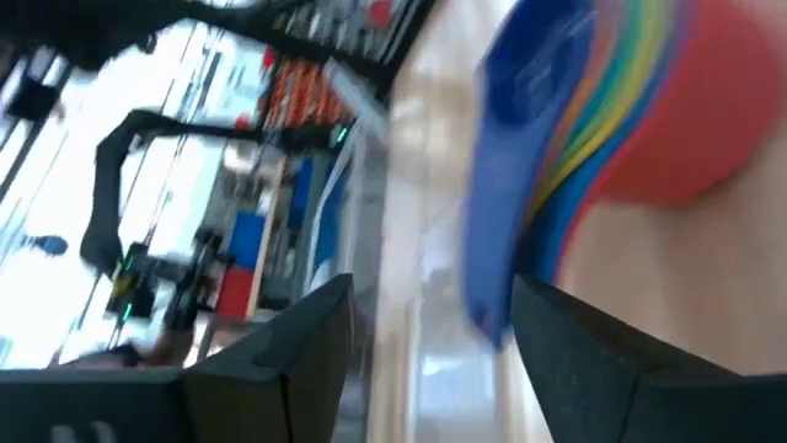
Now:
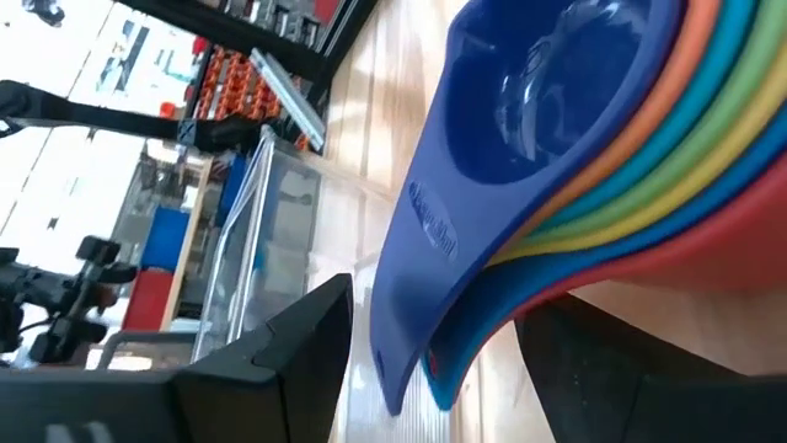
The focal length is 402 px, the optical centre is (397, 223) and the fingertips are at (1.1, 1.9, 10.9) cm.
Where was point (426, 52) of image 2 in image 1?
[473, 48]
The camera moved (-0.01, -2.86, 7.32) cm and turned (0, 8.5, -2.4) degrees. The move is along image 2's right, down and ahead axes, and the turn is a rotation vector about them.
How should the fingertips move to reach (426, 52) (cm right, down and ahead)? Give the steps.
Same point in image 1: (473, 48)
Lens distortion: small
Corrected for the turn = (473, 48) rotated by (0, -8.5, 2.4) degrees = (420, 53)
Disparity in x = 420 - 426 = -6 px, too small to triangulate
Depth ~ 30.6 cm
Right of the camera = (x - centre x) * depth / focal length = (426 - 397) * 30.6 / 402 = 2.2 cm
Down from the camera = (y - centre y) * depth / focal length = (52 - 223) * 30.6 / 402 = -13.0 cm
From the fingertips = (right, down, depth) - fingertips = (2.2, -13.0, 30.6) - (1.1, 1.9, 10.9) = (1.1, -14.9, 19.7) cm
Between the fingers? no
